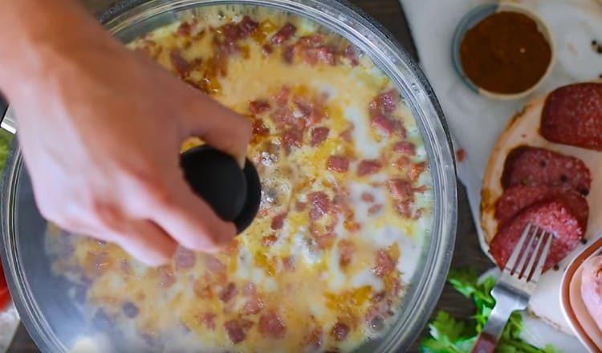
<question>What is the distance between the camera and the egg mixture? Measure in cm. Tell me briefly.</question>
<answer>That's 72.0 centimeters.</answer>
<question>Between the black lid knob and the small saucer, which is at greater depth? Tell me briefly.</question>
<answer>I think the small saucer.</answer>
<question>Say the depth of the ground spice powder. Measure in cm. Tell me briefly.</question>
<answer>About 81.6 centimeters from the camera.</answer>
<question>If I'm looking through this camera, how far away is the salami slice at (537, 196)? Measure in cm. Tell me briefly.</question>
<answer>The salami slice at (537, 196) sits about 80.1 centimeters away.</answer>
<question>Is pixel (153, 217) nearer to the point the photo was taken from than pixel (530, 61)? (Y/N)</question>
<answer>Y</answer>
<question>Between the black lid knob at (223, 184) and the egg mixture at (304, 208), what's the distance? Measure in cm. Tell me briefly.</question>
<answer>Close to 13.7 centimeters.</answer>
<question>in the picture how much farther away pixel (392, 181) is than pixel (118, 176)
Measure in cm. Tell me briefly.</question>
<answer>Around 19.2 centimeters, I think.</answer>
